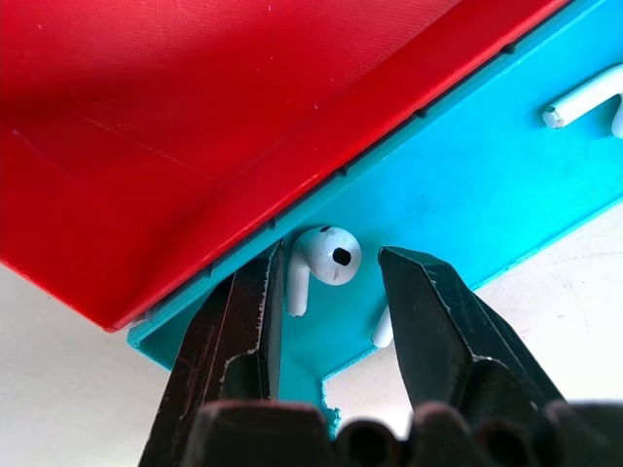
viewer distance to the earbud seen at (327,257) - 97 millimetres
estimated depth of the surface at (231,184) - 92 millimetres
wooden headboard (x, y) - can't see any wooden headboard
